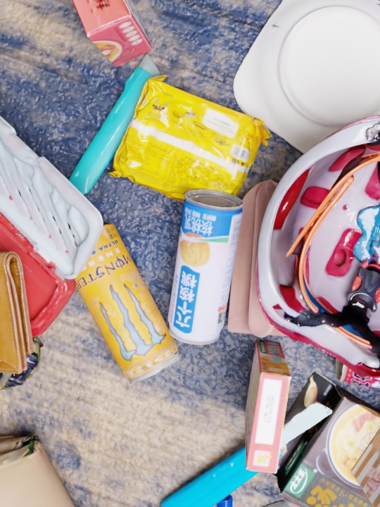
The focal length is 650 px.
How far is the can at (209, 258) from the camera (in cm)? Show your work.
Edges: (215, 191), (192, 344)
True size across the line of sight ~ 14.1 cm
Size in the image = sqrt((215 - 192)**2 + (344 - 191)**2) = 155 px
Depth = focal length * true size / size in the image = 650 * 14.1 / 155 = 59.1 cm
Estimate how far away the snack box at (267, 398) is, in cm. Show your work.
Edges: (276, 341), (256, 472)
True size across the line of sight ~ 11.6 cm
Size in the image = sqrt((276 - 256)**2 + (472 - 341)**2) = 133 px
Depth = focal length * true size / size in the image = 650 * 11.6 / 133 = 56.7 cm
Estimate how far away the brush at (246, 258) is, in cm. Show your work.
Edges: (253, 186), (260, 338)
True size across the line of sight ~ 14.2 cm
Size in the image = sqrt((260 - 253)**2 + (338 - 186)**2) = 152 px
Depth = focal length * true size / size in the image = 650 * 14.2 / 152 = 60.7 cm
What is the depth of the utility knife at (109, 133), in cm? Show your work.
Edges: (154, 62), (77, 189)
True size across the line of sight ~ 14.4 cm
Size in the image = sqrt((154 - 77)**2 + (189 - 62)**2) = 149 px
Depth = focal length * true size / size in the image = 650 * 14.4 / 149 = 62.8 cm
